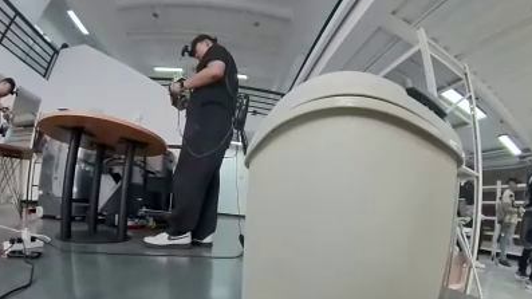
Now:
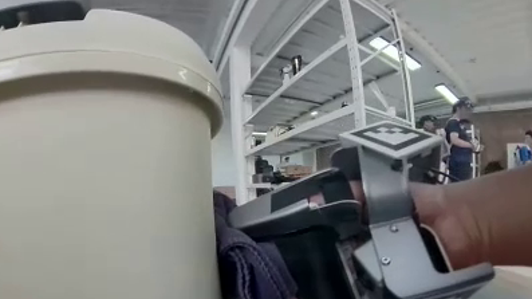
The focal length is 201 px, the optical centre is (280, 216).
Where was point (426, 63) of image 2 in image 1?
[491, 113]
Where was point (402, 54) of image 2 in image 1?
[473, 107]
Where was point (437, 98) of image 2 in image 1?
[500, 148]
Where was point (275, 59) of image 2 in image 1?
hidden
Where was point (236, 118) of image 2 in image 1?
hidden
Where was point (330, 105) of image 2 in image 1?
hidden
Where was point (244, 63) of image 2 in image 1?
hidden
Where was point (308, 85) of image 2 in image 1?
hidden
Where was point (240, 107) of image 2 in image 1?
hidden
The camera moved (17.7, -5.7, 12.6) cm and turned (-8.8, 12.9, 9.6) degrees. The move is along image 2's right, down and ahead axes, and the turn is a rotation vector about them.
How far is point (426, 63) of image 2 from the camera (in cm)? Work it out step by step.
Same point in image 1: (491, 113)
Lens distortion: too large to triangulate
Depth by eye ≈ 273.2 cm
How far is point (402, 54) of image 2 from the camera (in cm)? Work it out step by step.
Same point in image 1: (473, 107)
Lens distortion: too large to triangulate
Depth by eye ≈ 111.4 cm
